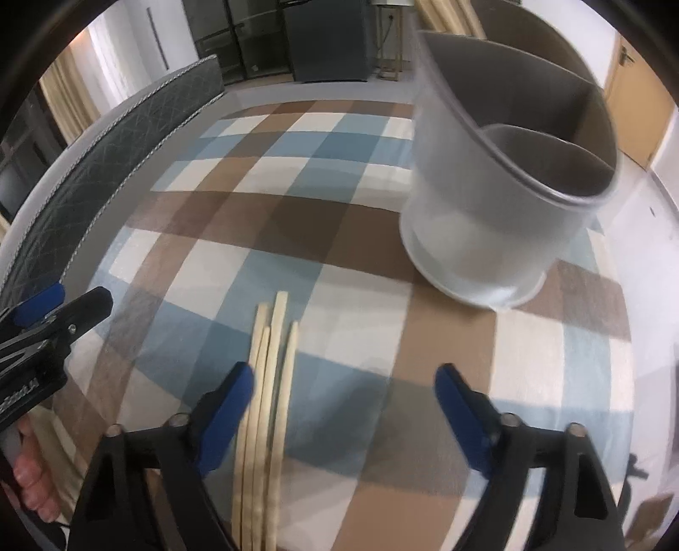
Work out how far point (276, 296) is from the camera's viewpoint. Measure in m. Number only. 0.174
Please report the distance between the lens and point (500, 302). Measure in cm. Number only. 14.3
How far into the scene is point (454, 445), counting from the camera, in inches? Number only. 4.8
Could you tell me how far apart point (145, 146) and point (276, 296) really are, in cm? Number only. 80.3
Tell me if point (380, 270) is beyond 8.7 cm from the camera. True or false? true
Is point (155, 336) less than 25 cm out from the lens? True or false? true
